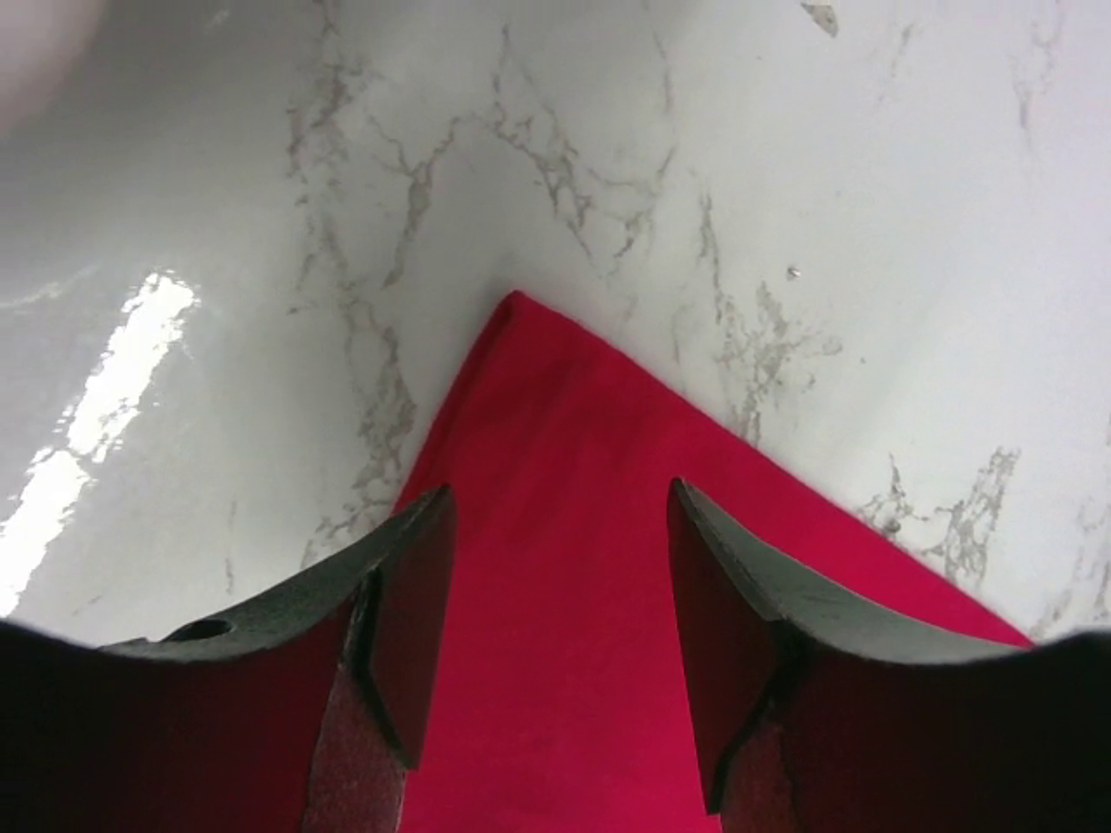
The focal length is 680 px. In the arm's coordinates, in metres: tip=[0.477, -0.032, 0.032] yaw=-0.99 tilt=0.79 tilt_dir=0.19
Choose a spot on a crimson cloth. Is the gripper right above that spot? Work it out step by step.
Crimson cloth: at (558, 721)
Going straight down, the gripper lands at: (533, 485)
Gap right in the picture ≈ 0.007 m
Gap up in the picture ≈ -0.067 m
Picture right, in the arm's axes = (cos(yaw), sin(yaw)) = (cos(-0.99), sin(-0.99)) = (0.549, -0.836)
Picture up, in the arm's axes = (-sin(yaw), cos(yaw)) = (0.836, 0.549)
Move = gap right × picture right + gap up × picture up = 0.007 × (0.549, -0.836) + (-0.067) × (0.836, 0.549) = (-0.052, -0.043) m
Goal = tip + move = (0.477, -0.032) + (-0.052, -0.043) = (0.425, -0.075) m
Distance to move = √((-0.052)² + (-0.043)²) = 0.067 m
Lined up (within 0.02 m)? 0.067 ≥ 0.02, so no
